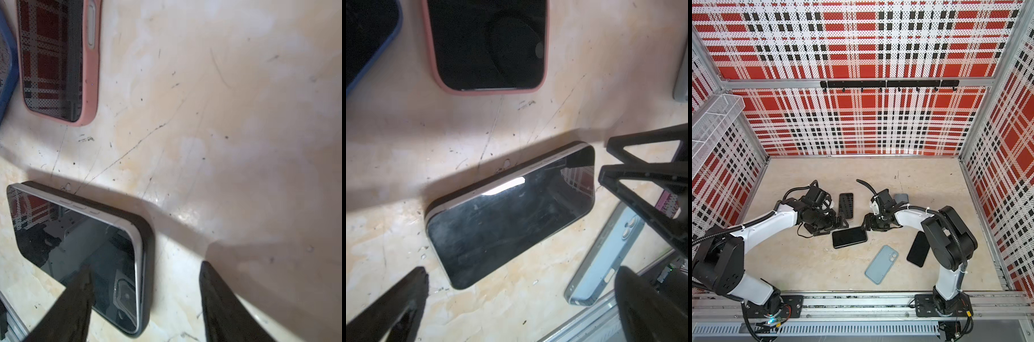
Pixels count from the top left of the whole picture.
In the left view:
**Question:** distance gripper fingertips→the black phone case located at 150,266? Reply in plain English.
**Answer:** Close to 2.0 centimetres.

